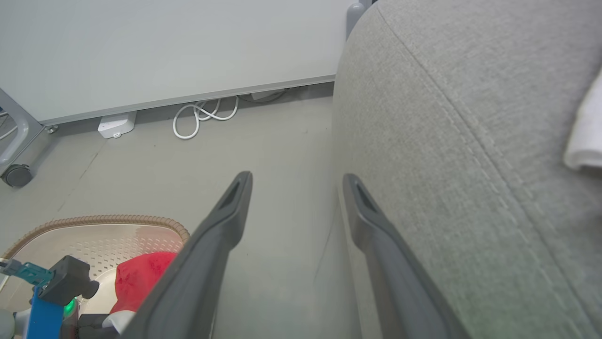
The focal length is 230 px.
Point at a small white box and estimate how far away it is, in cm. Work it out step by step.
Location: (116, 125)
Edge pixels: (97, 129), (134, 122)
Span in pixels = √((134 - 97)² + (129 - 122)²) = 38 px
Real span ≈ 10.5 cm
Depth = focal length × real span / span in pixels = 230 × 10.5 / 38 = 63.6 cm
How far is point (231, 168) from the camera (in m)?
0.553
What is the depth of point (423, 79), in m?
0.135
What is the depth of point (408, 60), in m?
0.153
